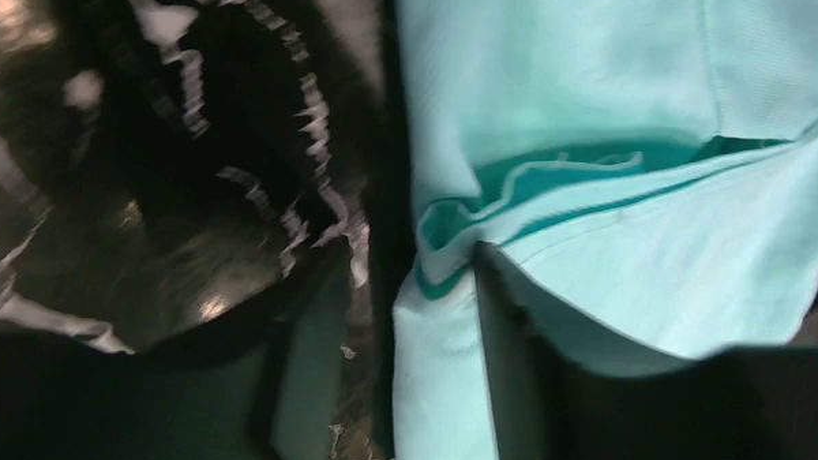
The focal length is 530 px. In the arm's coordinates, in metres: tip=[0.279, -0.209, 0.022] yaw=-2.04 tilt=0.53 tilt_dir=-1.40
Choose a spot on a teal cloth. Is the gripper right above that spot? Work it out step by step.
Teal cloth: at (626, 23)
Spot straight below the gripper: (394, 231)
Error right in the image ≈ 0.070 m
Error up in the image ≈ 0.056 m
Image right, in the arm's axes = (cos(yaw), sin(yaw)) = (cos(-2.04), sin(-2.04)) = (-0.452, -0.892)
Image up, in the arm's axes = (-sin(yaw), cos(yaw)) = (0.892, -0.452)
Move = error right × image right + error up × image up = 0.070 × (-0.452, -0.892) + 0.056 × (0.892, -0.452) = (0.018, -0.088) m
Target = tip + move = (0.279, -0.209) + (0.018, -0.088) = (0.297, -0.297) m
Length of the move = √(0.018² + (-0.088)²) = 0.090 m
Lined up (within 0.02 m)? 0.090 ≥ 0.02, so no
